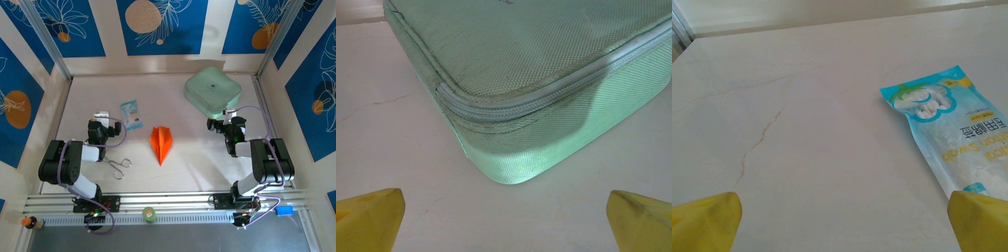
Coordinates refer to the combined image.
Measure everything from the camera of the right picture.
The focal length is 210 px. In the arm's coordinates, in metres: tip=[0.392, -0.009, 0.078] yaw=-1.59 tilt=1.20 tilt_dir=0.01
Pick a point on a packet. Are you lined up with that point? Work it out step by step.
Packet: at (955, 141)
Where the gripper would land if lowered vertically: (851, 241)
Error right in the image ≈ 0.089 m
Error up in the image ≈ 0.066 m
Image right, in the arm's axes = (cos(yaw), sin(yaw)) = (cos(-1.59), sin(-1.59)) = (-0.019, -1.000)
Image up, in the arm's axes = (-sin(yaw), cos(yaw)) = (1.000, -0.019)
Move = error right × image right + error up × image up = 0.089 × (-0.019, -1.000) + 0.066 × (1.000, -0.019) = (0.064, -0.090) m
Goal = tip + move = (0.392, -0.009) + (0.064, -0.090) = (0.456, -0.099) m
Length of the move = √(0.064² + (-0.090)²) = 0.110 m
Lined up (within 0.02 m)? 0.110 ≥ 0.02, so no
